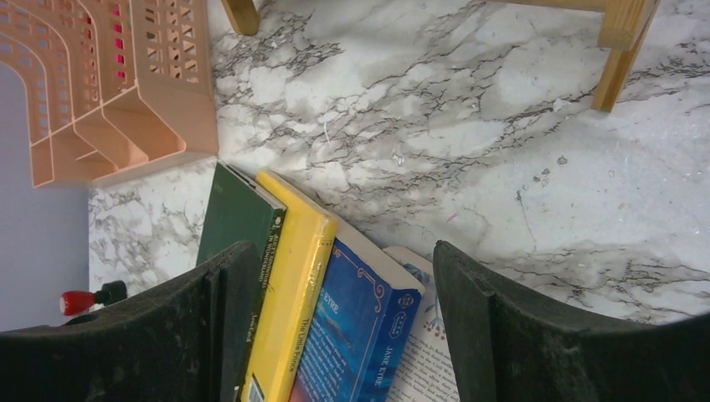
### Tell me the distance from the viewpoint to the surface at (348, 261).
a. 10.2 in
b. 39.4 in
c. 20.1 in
a. 10.2 in

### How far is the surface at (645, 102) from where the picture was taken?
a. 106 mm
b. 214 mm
b. 214 mm

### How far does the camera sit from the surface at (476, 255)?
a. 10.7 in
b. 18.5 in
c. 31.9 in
a. 10.7 in

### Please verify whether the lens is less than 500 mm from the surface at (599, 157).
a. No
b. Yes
b. Yes

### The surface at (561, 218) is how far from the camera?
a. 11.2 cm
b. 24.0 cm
b. 24.0 cm

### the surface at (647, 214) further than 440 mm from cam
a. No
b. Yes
a. No

